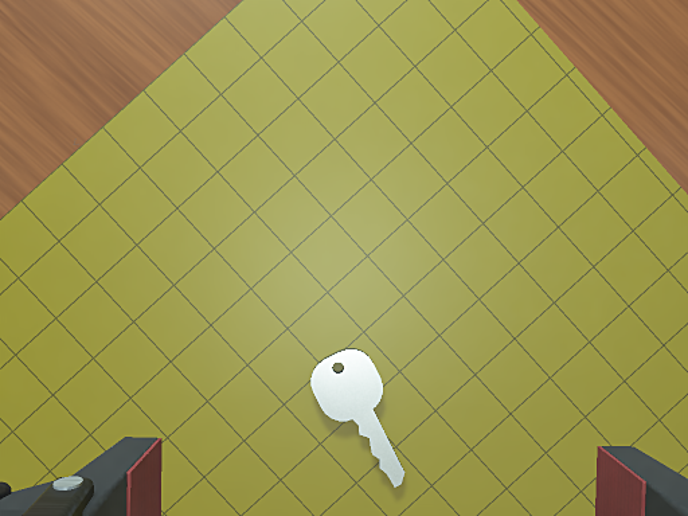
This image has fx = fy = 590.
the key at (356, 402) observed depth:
20 centimeters.
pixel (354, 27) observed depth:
20 centimeters.
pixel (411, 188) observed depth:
20 centimeters.
